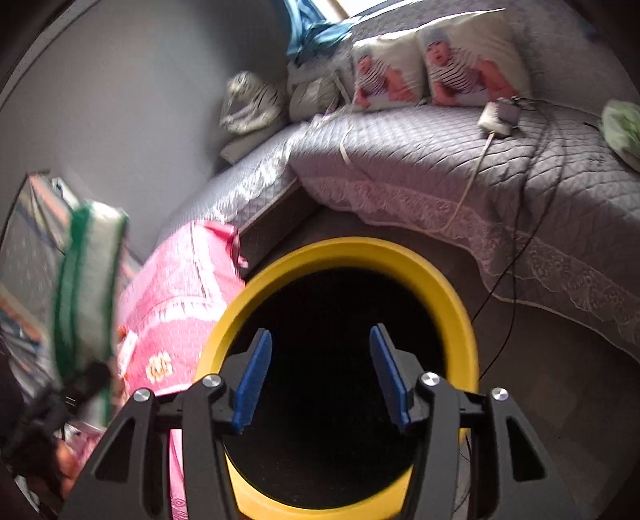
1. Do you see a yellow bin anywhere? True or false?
True
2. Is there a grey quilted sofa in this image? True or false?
True
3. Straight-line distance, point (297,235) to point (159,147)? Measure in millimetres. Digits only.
1395
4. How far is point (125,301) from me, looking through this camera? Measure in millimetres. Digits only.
556
